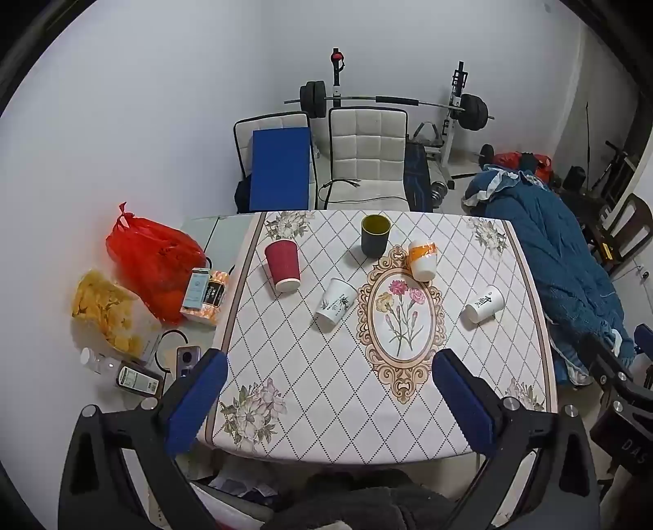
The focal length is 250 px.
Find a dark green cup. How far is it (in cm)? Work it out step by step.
Position in the image: (375, 227)
Edge pixels: (375, 258), (376, 214)
Apparent span = √((376 − 375)² + (258 − 214)²) = 44 px
Actual span ≈ 11.7 cm
Depth = focal length × actual span ÷ apparent span = 250 × 11.7 ÷ 44 = 66.5 cm
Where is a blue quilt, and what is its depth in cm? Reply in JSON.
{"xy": [522, 192], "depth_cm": 131.3}
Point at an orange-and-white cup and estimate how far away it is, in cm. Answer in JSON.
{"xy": [423, 252], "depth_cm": 59.1}
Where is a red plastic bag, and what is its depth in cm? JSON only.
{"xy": [155, 258], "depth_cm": 52.5}
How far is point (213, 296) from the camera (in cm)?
58.2
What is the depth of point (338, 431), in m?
0.44
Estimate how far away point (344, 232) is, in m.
0.73
